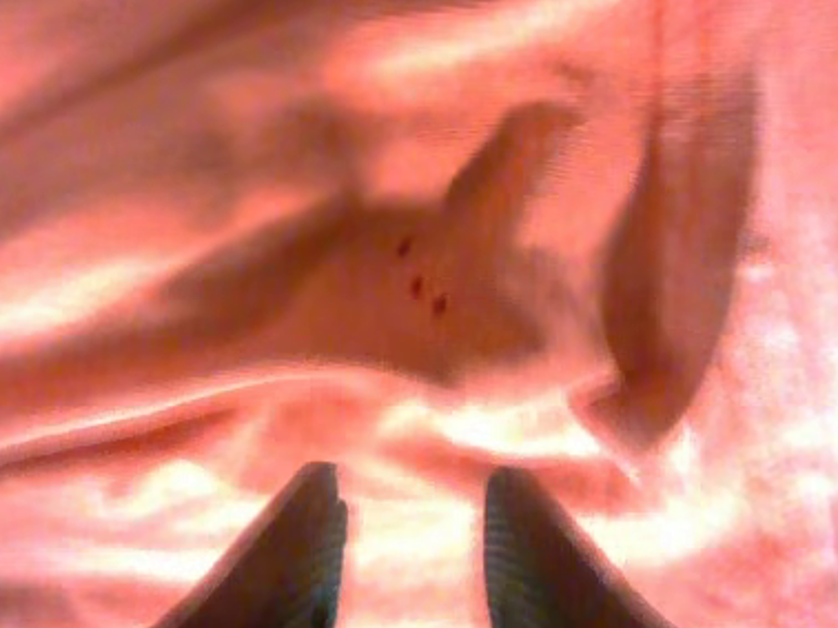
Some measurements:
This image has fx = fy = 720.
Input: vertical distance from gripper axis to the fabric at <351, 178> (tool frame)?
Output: up: 2.9 centimeters
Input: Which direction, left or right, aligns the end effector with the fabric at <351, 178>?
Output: left
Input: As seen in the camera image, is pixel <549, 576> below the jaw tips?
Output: yes
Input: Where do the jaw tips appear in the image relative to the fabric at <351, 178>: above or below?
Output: below
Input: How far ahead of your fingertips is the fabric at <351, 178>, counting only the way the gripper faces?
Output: 4.4 centimeters
